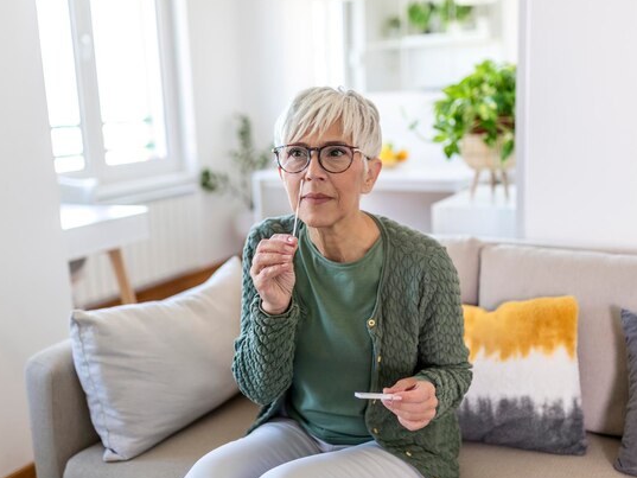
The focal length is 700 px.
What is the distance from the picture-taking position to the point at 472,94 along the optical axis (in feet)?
8.22

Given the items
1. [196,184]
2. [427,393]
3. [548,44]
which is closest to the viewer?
[427,393]

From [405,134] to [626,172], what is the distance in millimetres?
2449

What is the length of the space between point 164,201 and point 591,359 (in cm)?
279

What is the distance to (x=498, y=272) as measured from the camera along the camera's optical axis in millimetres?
1744

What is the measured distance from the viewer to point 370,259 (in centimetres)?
135

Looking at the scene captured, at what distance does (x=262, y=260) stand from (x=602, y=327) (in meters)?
0.85

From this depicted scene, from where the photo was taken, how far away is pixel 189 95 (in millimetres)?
4125

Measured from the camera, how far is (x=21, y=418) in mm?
2072

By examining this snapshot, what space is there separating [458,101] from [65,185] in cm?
164

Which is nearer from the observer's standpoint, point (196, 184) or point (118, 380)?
point (118, 380)

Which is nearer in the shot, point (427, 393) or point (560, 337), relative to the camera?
point (427, 393)

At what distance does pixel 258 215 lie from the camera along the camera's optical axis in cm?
372

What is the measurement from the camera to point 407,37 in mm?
4243

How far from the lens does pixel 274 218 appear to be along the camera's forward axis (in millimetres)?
1457

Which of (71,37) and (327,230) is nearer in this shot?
(327,230)

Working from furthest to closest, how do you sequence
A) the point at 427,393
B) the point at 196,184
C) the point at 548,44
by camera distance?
the point at 196,184 → the point at 548,44 → the point at 427,393

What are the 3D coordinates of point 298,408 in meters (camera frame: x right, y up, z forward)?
(-0.04, -0.35, 1.44)

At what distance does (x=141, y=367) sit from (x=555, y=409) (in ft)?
2.99

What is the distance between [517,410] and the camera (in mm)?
1547

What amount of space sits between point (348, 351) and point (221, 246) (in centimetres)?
318

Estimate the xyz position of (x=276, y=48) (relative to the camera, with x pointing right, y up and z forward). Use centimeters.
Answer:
(-26, 121, 447)

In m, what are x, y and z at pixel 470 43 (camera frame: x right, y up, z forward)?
(0.87, 1.12, 4.05)
